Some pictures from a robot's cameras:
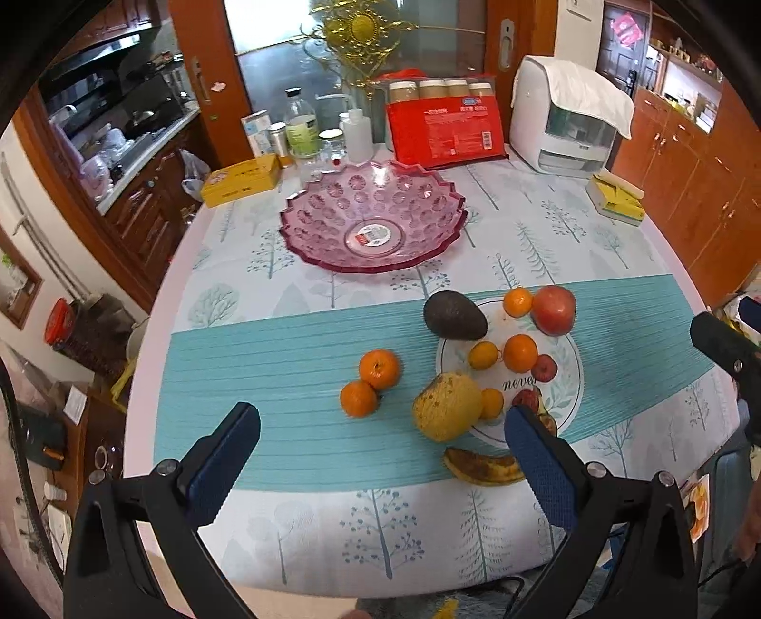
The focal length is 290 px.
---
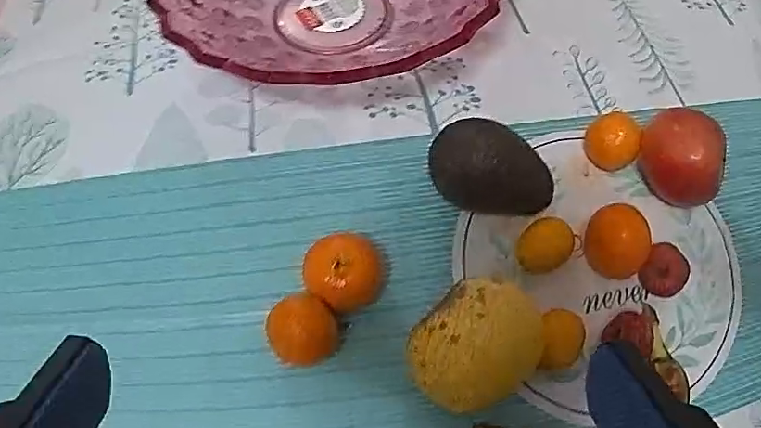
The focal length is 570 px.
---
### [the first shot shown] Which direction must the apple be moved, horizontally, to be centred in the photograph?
left

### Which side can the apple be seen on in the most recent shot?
right

